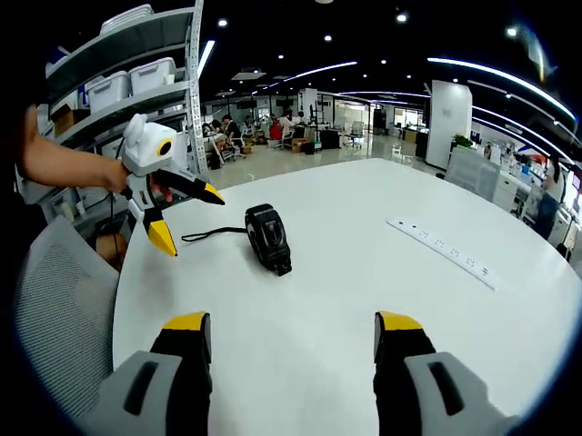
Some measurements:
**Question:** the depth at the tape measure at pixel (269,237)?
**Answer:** Around 11 inches.

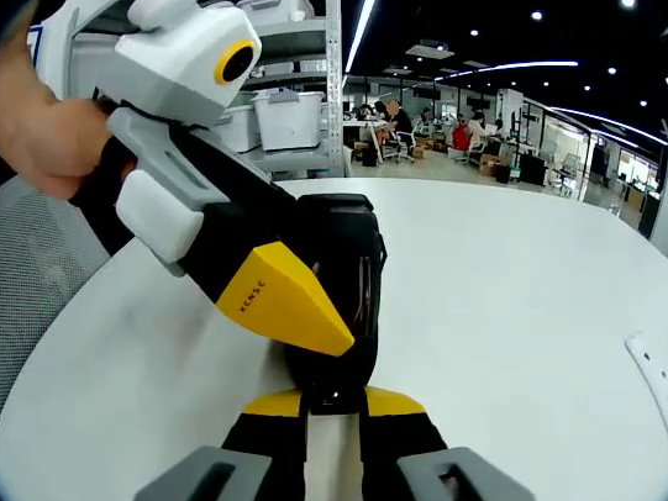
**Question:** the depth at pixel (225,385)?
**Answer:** Around 5 inches.

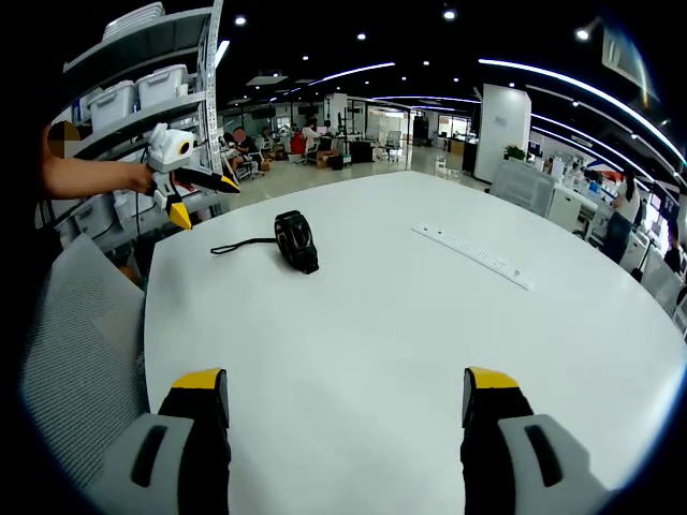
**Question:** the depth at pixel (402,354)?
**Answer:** Around 10 inches.

